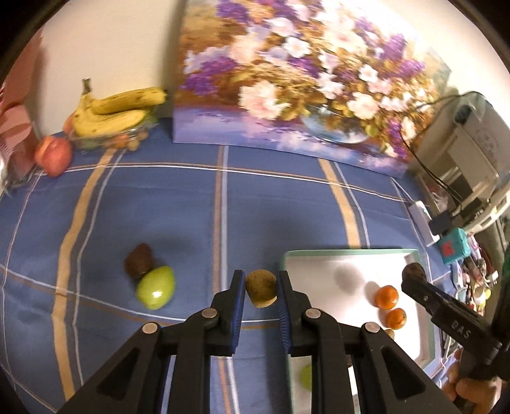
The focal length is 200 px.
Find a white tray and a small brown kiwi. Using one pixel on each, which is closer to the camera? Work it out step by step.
White tray: at (318, 255), depth ≈ 24.2 cm
Small brown kiwi: at (260, 292), depth ≈ 12.2 cm
Comparison: 12.2 < 24.2
Closer: small brown kiwi
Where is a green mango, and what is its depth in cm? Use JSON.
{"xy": [156, 287], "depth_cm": 17.0}
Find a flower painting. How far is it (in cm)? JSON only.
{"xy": [303, 89], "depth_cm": 26.8}
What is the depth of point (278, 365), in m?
0.18
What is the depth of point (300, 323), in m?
0.08
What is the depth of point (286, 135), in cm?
33.5
